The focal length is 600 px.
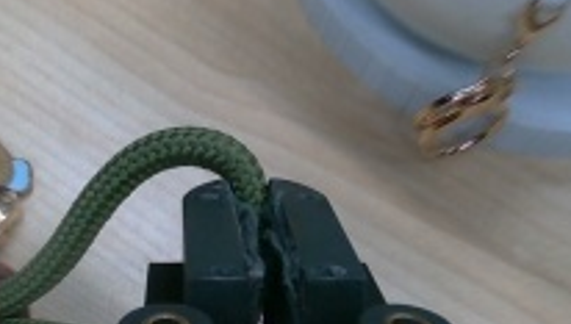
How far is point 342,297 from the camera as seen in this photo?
0.08 m

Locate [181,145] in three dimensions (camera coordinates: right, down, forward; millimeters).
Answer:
(-18, -3, 103)

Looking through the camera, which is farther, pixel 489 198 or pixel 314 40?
pixel 314 40

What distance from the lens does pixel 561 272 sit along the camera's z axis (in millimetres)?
191

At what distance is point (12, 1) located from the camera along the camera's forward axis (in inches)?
8.26

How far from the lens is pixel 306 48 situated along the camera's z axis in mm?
219

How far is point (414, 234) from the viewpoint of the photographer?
18.9 centimetres

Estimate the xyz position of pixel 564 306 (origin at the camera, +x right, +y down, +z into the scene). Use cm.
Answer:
(8.0, 4.2, 18.5)

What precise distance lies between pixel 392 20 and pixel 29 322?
0.491ft

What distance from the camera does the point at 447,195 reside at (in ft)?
0.65

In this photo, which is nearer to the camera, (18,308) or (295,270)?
(295,270)

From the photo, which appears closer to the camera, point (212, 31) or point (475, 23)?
point (475, 23)

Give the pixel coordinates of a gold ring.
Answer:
[461,117]

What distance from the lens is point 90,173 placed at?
0.596 ft

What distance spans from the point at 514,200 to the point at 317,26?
8.8 cm

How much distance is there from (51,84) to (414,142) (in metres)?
0.12

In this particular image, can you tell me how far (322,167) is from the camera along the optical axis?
0.642 feet

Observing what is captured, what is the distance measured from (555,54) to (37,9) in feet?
0.54
